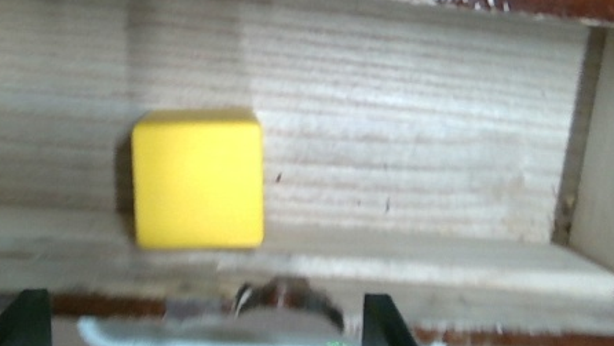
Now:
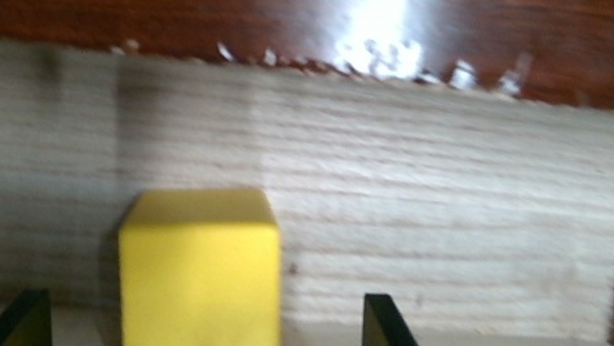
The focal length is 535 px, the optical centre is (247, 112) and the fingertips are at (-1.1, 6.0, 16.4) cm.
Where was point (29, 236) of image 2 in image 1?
[55, 150]
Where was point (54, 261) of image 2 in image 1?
[76, 172]
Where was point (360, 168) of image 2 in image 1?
[334, 91]
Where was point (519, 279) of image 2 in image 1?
[474, 187]
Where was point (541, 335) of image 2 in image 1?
[494, 237]
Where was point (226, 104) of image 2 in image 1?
[220, 35]
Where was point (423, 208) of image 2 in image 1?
[389, 126]
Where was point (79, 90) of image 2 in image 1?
[96, 25]
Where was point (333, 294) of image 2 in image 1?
[313, 200]
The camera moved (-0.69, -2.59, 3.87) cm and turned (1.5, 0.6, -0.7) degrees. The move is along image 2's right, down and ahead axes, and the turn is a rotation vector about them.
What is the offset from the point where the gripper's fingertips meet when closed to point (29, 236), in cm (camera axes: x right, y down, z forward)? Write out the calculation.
Match in image 1: (55, 150)
Lens distortion: small
With the camera's turn undone = (55, 150) rotated by (-1.5, -0.6, 0.7) degrees = (48, 162)
Shift in y = 162 - 236 = -74 px
Pixels from centre = 162 - 112 = 50 px
Depth = (focal length * move down - pixels from centre * move ahead) / shift = (535 * (-2.59) - 50 * 3.87) / (-74) = (-1385.65 - 193.5) / (-74) = -1579.15 / (-74) = 21.3 cm
Right of the camera = (x - centre x) * depth / focal length = (29 - 247) * 21.3 / 535 = -8.7 cm
Down from the camera = (y - centre y) * depth / focal length = (236 - 112) * 21.3 / 535 = 4.9 cm
From the fingertips = (right, down, depth) - fingertips = (-8.7, 4.9, 21.3) - (-1.1, 6.0, 16.4) = (-7.6, -1.1, 4.9) cm
Is that point where the fingertips would close? no
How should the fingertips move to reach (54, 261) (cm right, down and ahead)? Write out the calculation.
Match in image 1: (76, 172)
Lens distortion: small
With the camera's turn undone = (76, 172) rotated by (-1.5, -0.6, 0.7) degrees = (68, 184)
Shift in y = 184 - 261 = -77 px
Pixels from centre = 184 - 112 = 72 px
Depth = (focal length * move down - pixels from centre * move ahead) / shift = (535 * (-2.59) - 72 * 3.87) / (-77) = (-1385.65 - 278.64) / (-77) = -1664.29 / (-77) = 21.6 cm
Right of the camera = (x - centre x) * depth / focal length = (54 - 247) * 21.6 / 535 = -7.8 cm
Down from the camera = (y - centre y) * depth / focal length = (261 - 112) * 21.6 / 535 = 6.0 cm
From the fingertips = (right, down, depth) - fingertips = (-7.8, 6.0, 21.6) - (-1.1, 6.0, 16.4) = (-6.7, 0.0, 5.2) cm
Is that point where the fingertips would close? no
